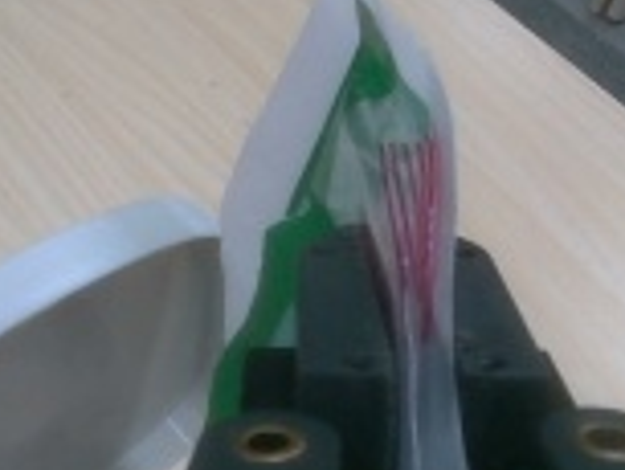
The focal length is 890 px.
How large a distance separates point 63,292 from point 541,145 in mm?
379

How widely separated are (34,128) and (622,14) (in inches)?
67.36

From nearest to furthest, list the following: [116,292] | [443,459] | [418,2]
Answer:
[443,459]
[116,292]
[418,2]

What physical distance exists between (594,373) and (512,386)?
315 mm

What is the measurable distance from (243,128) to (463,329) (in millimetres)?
350

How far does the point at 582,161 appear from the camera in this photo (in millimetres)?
469

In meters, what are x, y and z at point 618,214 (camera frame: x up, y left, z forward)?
(0.010, -0.153, 0.447)

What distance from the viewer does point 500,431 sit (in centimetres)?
7.9

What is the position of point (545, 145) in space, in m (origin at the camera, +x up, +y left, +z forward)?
(0.048, -0.123, 0.471)

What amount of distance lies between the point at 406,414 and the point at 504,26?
0.49m

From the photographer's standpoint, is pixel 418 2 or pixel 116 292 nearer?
pixel 116 292

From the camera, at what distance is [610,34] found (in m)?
1.87

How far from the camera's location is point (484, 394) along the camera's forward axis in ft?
0.26

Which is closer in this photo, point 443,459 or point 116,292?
point 443,459

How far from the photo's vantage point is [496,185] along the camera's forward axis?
44.1cm

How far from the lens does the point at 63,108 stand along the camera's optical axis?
0.41 metres

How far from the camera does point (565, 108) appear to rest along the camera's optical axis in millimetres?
497

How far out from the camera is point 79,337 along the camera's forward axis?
0.14 metres

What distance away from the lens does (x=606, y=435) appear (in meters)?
0.07

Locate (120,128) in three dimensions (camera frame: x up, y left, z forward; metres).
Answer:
(0.049, 0.089, 0.411)

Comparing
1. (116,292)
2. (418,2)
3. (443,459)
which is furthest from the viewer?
(418,2)

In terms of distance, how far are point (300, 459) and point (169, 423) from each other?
0.13m
